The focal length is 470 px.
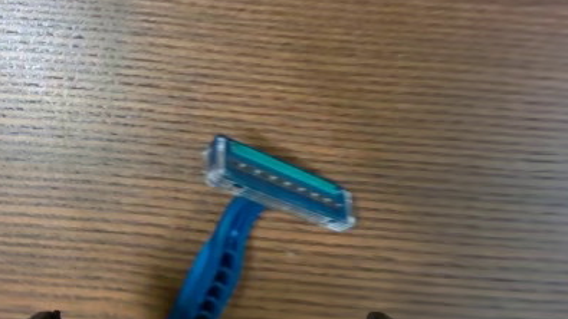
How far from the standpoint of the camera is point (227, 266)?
0.415ft

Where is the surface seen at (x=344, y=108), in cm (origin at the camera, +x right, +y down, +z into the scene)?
(1.6, -1.4, 12.9)

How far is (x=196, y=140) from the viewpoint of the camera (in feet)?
0.414

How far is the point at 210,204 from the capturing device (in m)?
0.129

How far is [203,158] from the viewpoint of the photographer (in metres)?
0.127

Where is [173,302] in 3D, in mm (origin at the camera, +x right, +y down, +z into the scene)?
(-32, 41, 130)

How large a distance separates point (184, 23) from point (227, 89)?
0.021 meters

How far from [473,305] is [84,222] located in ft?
0.373

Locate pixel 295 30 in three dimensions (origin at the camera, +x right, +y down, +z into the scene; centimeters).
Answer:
(0.3, -3.4, 12.5)

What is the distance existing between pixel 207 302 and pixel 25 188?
6.1cm

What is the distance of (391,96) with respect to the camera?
130mm

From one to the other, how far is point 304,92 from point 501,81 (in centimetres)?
5.2

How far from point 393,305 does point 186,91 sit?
84 millimetres

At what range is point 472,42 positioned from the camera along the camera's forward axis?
0.429 feet

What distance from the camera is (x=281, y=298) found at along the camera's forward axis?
0.442 ft

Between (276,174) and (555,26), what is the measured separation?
0.082m

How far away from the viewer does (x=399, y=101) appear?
0.430 ft

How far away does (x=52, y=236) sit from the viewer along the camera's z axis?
0.410 feet
